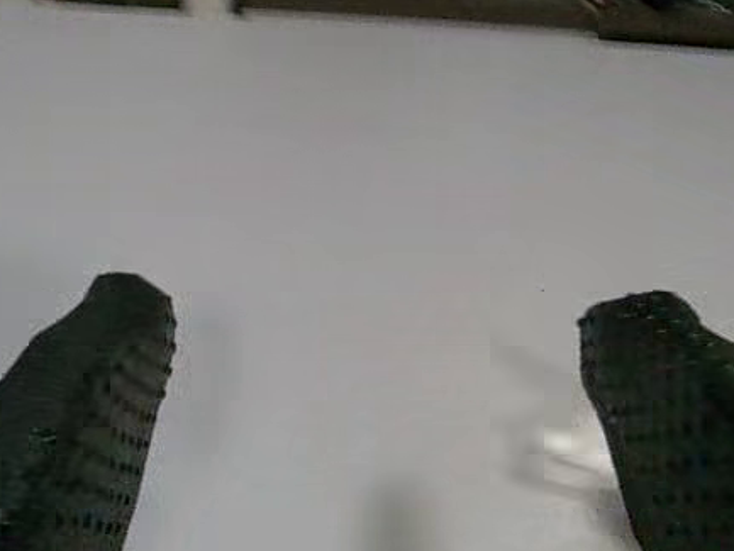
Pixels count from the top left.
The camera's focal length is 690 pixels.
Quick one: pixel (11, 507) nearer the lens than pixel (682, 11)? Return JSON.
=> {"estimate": true}
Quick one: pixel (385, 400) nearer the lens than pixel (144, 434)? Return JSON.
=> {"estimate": false}
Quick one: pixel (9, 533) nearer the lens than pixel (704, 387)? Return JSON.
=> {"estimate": true}
